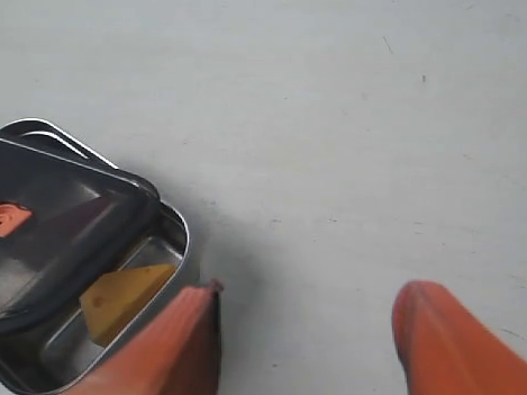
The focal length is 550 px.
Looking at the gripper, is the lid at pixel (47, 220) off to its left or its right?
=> left
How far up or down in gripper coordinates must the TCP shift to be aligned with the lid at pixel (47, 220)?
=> down: 3.5 inches
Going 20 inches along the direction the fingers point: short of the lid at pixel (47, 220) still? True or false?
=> false
